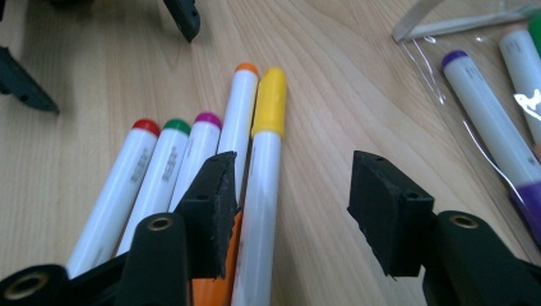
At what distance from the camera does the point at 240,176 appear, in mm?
133
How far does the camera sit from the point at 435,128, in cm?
16
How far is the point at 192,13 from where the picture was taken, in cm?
18
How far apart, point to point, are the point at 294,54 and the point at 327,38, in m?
0.03
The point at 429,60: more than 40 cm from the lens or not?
no
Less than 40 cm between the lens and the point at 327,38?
yes
